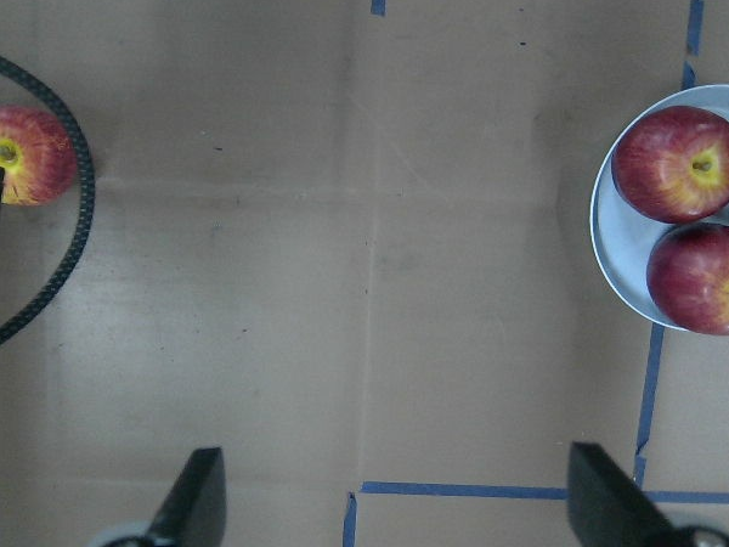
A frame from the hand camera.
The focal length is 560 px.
from the fingertips to the apple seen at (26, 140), what's the x, y, z offset in cm? axes are x right, y down, z forward. (-22.0, -13.3, 20.0)
